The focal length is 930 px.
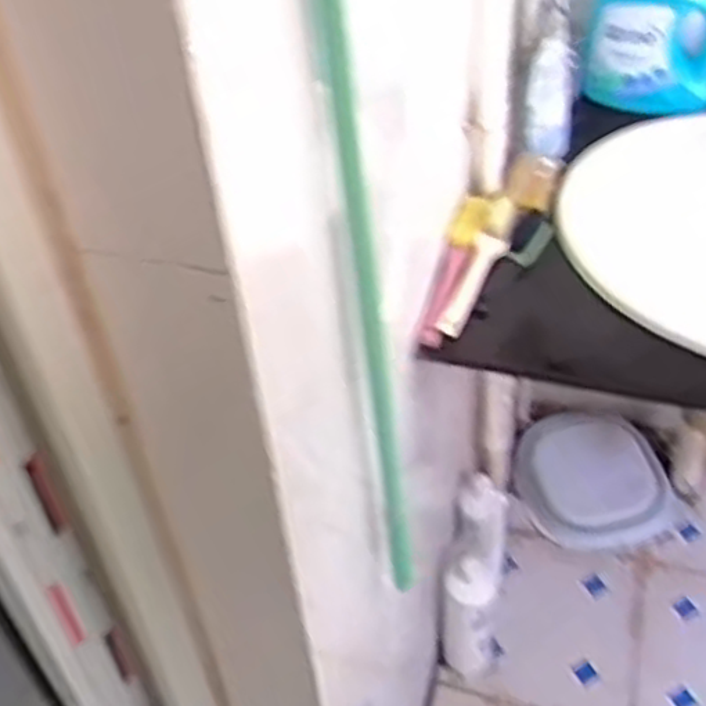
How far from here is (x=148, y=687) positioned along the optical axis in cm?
83.7

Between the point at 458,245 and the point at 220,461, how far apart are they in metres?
0.41

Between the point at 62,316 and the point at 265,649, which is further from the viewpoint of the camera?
the point at 265,649

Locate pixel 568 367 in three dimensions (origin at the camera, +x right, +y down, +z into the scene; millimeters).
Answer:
(236, 13, 1031)

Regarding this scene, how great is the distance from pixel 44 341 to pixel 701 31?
3.424 ft

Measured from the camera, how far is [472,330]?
1019mm

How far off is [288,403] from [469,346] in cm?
28.2

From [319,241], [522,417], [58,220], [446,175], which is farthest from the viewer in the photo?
[522,417]

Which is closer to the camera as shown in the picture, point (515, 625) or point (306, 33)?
point (306, 33)

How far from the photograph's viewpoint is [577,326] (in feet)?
3.40

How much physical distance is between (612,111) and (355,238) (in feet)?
2.65

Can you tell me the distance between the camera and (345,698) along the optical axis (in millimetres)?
1481

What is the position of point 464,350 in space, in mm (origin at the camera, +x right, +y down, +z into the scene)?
(120, -5, 1012)

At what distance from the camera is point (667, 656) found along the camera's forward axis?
161.1 cm

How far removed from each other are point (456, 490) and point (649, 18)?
0.78 meters

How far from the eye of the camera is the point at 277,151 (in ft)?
2.01

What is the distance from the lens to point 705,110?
4.164ft

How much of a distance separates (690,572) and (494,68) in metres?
1.02

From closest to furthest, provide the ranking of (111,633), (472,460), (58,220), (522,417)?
(58,220) < (111,633) < (472,460) < (522,417)

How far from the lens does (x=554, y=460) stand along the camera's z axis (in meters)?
1.77

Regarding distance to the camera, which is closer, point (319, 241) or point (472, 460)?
point (319, 241)

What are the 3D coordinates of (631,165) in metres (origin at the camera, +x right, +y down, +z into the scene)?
(0.402, -0.269, 1.307)

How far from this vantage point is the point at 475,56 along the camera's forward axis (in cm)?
103.4
